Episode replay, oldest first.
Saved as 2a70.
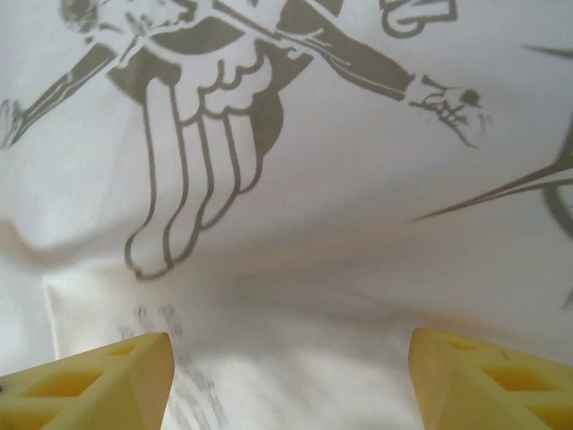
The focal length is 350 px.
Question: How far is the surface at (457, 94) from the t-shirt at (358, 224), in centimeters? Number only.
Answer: 4.2

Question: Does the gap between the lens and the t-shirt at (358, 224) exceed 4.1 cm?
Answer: Yes.

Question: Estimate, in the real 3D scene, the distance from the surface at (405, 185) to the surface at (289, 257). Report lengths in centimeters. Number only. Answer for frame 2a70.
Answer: 3.8

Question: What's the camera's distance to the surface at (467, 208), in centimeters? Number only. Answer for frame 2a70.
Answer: 9.0

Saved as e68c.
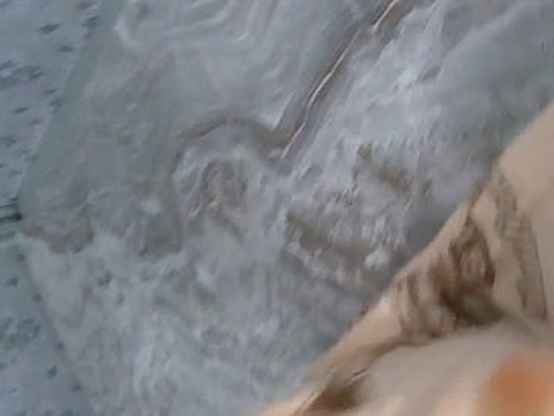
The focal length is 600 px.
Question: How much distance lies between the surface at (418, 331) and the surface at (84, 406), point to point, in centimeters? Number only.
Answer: 59.7

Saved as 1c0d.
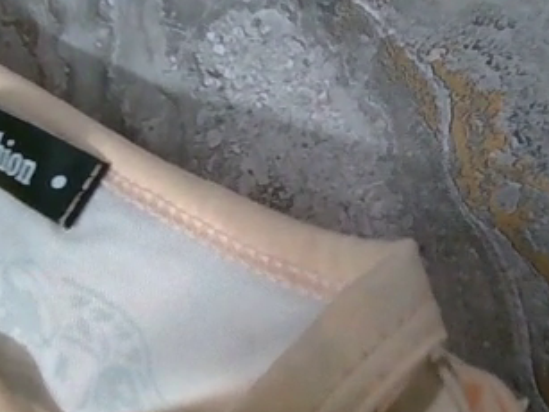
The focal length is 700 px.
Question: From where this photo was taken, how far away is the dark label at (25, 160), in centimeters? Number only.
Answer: 15.3

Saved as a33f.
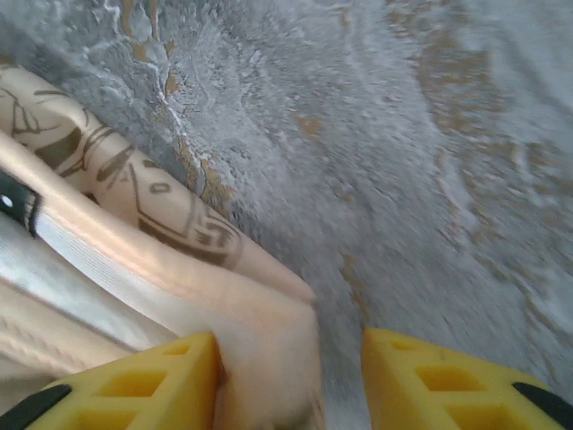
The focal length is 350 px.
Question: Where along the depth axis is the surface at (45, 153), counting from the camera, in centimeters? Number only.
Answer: 9.9

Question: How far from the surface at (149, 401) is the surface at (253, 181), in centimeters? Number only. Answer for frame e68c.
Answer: 29.6

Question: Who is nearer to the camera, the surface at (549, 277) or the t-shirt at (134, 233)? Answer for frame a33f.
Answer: t-shirt at (134, 233)

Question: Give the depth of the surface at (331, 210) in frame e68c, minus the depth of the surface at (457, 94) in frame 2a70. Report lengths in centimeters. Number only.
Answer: 19.1

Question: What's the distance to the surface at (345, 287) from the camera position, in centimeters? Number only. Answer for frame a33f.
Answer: 11.6

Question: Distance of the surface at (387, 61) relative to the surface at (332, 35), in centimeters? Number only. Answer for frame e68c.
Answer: 3.1

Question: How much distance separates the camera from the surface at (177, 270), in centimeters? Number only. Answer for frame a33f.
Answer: 8.5

